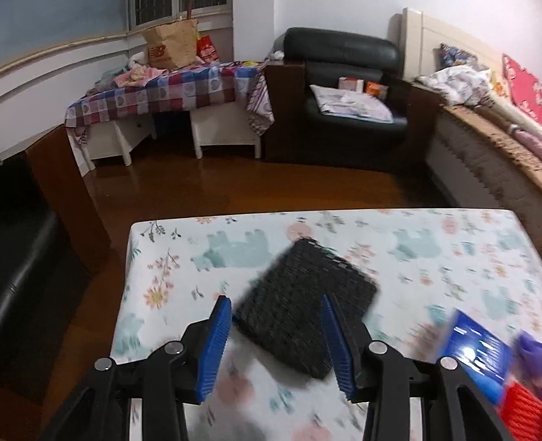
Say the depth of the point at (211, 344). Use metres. 0.081 metres
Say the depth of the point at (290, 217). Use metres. 0.233 metres
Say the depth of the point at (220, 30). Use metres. 1.421 metres
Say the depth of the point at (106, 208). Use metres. 1.080 metres
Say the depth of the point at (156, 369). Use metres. 0.060 metres
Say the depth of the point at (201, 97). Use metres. 1.117 metres
